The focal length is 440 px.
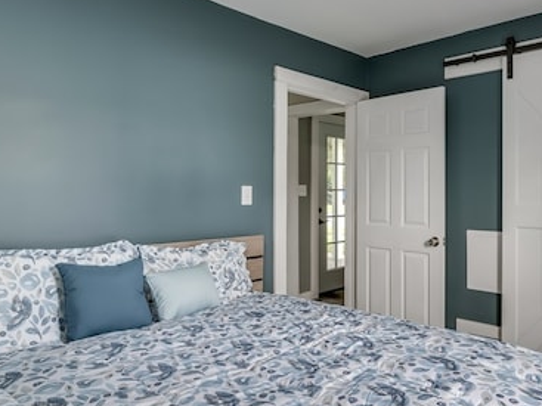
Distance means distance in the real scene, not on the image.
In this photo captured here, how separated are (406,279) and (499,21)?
6.97ft

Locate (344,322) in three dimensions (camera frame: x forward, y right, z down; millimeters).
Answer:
(2029, 350, 553)

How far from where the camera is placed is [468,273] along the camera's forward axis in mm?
3236

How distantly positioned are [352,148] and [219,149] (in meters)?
1.40

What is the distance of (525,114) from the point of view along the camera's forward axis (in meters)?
2.86

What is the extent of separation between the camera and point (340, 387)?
4.48 feet

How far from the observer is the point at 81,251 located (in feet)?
7.56

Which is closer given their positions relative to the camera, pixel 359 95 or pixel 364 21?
pixel 364 21

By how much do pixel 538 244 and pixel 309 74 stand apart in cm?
217

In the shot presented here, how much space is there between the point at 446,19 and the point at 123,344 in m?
2.89

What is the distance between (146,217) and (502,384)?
82.2 inches

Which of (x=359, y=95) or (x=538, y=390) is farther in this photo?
(x=359, y=95)

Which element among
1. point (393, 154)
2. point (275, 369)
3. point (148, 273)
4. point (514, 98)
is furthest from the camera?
point (393, 154)

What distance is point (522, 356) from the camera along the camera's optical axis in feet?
4.92

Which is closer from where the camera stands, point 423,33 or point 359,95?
point 423,33

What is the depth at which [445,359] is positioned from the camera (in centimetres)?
151

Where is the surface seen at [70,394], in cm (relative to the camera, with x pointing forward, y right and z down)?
(146, -58, 57)

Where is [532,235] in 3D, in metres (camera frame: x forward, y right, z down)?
(2.83, 1.83, 0.23)

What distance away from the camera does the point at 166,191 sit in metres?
2.81

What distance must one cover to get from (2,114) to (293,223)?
11.2 feet

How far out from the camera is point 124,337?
1997 mm

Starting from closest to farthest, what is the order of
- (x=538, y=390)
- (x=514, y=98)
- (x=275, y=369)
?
(x=538, y=390) < (x=275, y=369) < (x=514, y=98)

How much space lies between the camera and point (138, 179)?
2.70 meters
